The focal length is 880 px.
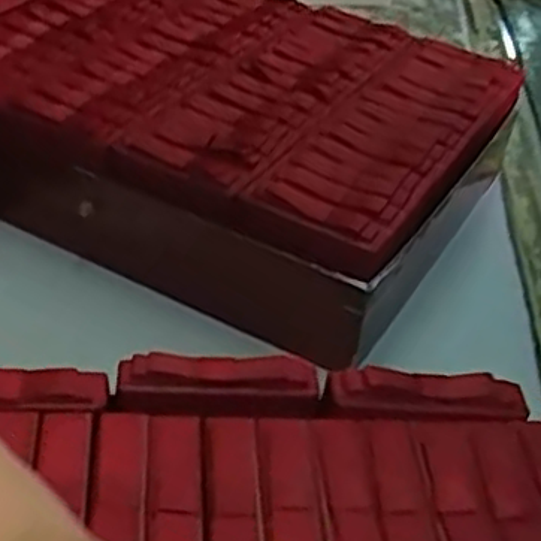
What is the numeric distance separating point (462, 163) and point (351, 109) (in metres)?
0.09

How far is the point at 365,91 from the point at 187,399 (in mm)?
324

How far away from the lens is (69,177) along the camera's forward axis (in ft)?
1.85

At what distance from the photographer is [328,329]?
0.53 meters

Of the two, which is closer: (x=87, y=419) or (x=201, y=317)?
(x=87, y=419)

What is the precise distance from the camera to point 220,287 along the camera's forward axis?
554 millimetres

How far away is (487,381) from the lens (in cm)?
40.3

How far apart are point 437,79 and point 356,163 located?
128 millimetres

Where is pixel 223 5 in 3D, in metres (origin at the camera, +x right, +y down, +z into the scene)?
(-0.040, -0.222, 0.739)

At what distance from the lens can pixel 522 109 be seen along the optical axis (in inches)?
30.52

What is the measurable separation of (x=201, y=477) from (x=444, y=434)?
0.11 m

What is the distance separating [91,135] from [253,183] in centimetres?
11.1

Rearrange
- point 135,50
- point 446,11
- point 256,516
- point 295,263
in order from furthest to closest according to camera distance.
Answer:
point 446,11, point 135,50, point 295,263, point 256,516

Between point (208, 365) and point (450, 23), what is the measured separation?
2.470 feet

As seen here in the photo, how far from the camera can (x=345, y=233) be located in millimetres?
490

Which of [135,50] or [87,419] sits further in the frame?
[135,50]

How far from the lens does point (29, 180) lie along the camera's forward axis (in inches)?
22.95

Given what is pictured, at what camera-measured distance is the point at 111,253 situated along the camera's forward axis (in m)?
0.59

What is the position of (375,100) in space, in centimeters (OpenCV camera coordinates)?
(7.4, -11.9, 62.3)

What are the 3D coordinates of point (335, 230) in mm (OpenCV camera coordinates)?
(36, -22, 492)

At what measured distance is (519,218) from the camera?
27.30 inches

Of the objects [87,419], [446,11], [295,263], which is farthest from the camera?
[446,11]

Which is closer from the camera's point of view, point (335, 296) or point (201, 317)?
point (335, 296)
